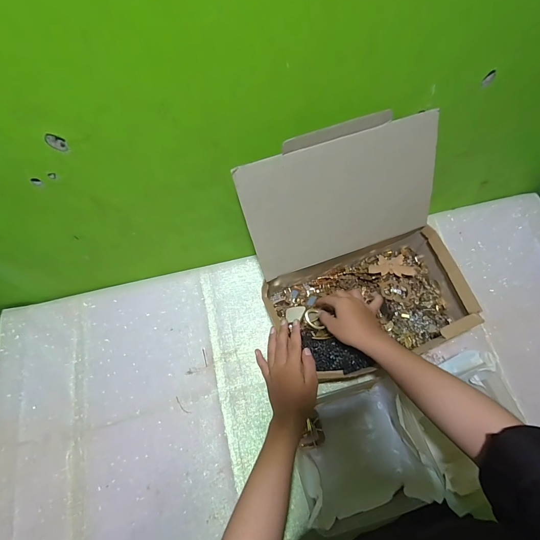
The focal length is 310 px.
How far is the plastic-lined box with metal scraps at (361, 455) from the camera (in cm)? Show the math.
Edges: (308, 520), (443, 482)
Physical size ≈ 23.0 cm
Size in the image = √((443 - 308)² + (520 - 482)²) = 140 px
Distance = focal length × physical size / size in the image = 310 × 23.0 / 140 = 50.9 cm
